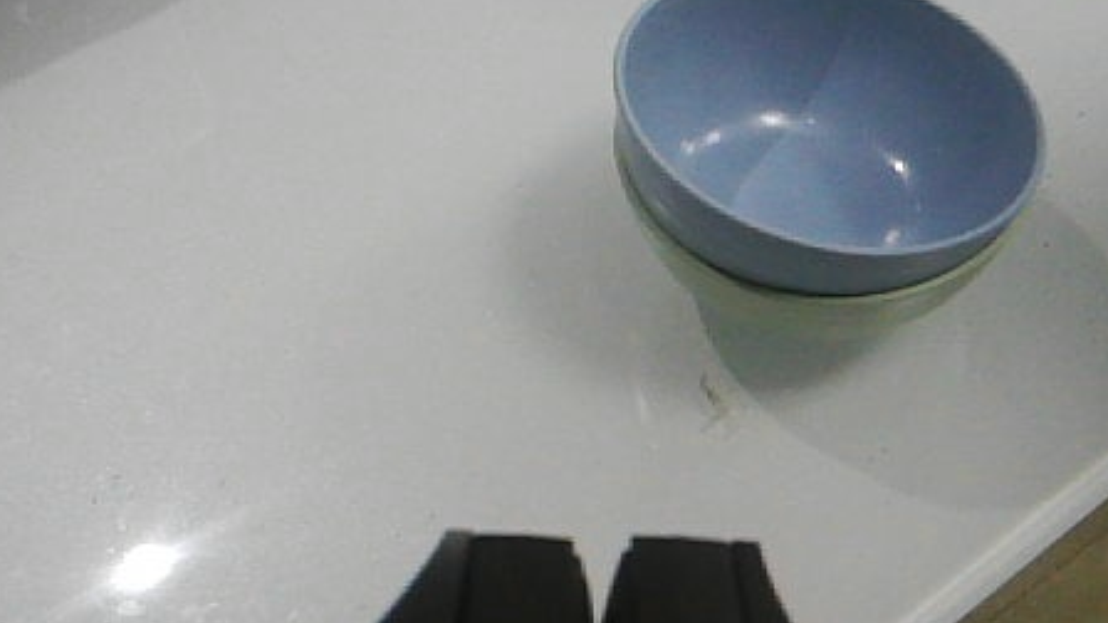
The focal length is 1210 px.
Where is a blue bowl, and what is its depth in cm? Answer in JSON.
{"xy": [829, 139], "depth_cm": 43.0}
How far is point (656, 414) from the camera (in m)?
0.399
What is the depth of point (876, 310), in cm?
34.9
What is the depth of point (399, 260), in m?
0.438
